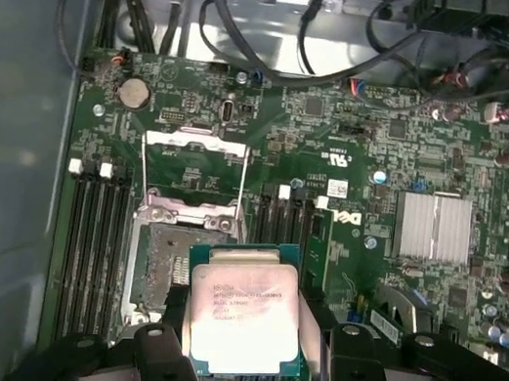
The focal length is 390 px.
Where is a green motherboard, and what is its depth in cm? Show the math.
Position in the image: (336, 173)
Opposite edges: (60, 198), (507, 218)
Size in pixels = √((507 − 60)² + (218 − 198)²) = 447 px
Actual size ≈ 30.1 cm
Depth = focal length × actual size ÷ size in pixels = 390 × 30.1 ÷ 447 = 26.3 cm
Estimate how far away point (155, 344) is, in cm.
10.1
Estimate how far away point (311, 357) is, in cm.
12.4
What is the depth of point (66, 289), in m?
0.257
